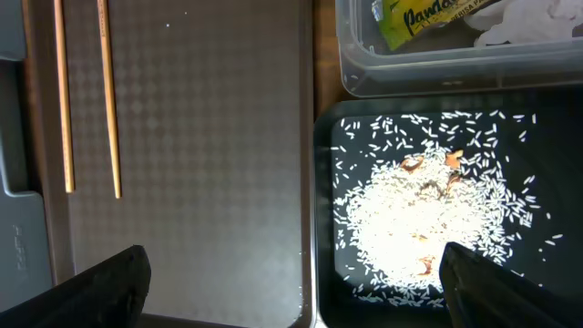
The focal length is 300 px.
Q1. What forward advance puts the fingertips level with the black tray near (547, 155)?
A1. 13.4 cm

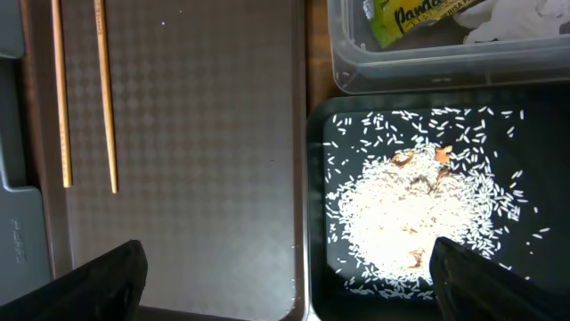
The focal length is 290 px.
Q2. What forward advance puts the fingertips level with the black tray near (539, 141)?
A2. 13.6 cm

